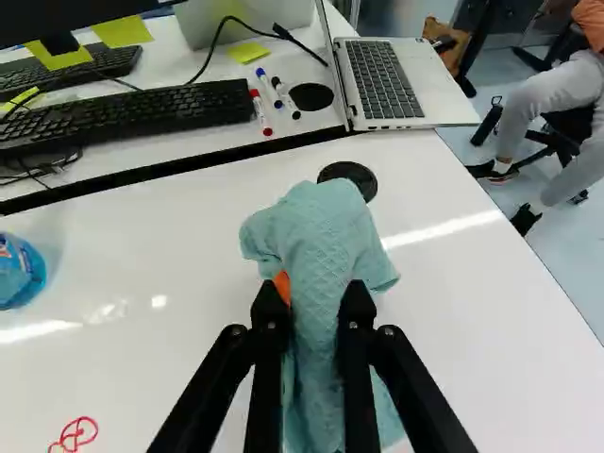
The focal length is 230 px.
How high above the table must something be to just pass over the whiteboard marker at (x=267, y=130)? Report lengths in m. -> 0.019 m.
